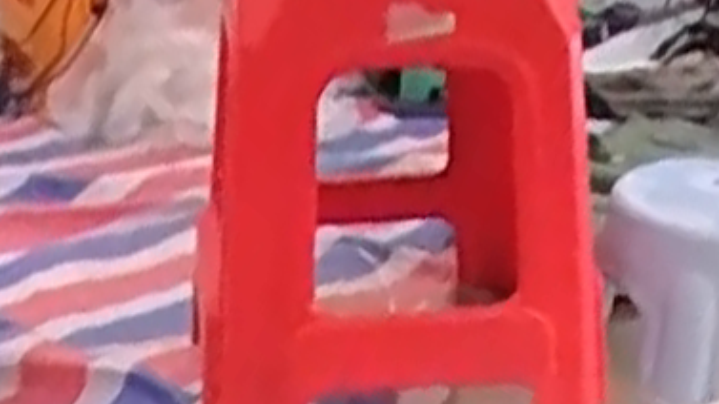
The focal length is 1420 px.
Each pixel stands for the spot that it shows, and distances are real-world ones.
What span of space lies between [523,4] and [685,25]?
42.2 centimetres

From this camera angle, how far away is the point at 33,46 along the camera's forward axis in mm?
1945

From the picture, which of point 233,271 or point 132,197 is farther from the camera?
point 132,197

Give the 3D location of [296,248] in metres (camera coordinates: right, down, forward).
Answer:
(-0.053, 0.040, 1.207)

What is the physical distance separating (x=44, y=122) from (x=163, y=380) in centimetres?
74.0

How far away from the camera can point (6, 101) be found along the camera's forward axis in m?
1.965

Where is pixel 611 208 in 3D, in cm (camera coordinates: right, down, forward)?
(24.3, 0.6, 136.3)

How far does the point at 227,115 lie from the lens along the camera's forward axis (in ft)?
4.086

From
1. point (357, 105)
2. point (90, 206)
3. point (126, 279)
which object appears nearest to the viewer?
point (126, 279)

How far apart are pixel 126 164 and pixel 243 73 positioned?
24.45 inches

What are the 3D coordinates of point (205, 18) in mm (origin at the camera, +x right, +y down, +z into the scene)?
(-202, -240, 1865)

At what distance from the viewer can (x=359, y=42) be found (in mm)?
1074

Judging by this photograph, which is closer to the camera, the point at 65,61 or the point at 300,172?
the point at 300,172

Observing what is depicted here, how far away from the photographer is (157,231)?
1648 millimetres

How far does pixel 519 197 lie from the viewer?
1186mm

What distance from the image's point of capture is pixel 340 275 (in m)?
1.568

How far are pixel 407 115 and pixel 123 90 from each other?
15.18 inches

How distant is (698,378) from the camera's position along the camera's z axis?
1413mm

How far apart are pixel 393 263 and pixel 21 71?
2.273ft

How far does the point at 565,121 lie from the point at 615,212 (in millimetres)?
291

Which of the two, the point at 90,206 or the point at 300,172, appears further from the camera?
the point at 90,206

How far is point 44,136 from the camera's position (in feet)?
6.410

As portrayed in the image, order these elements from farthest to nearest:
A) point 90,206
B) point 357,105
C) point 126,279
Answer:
point 357,105
point 90,206
point 126,279
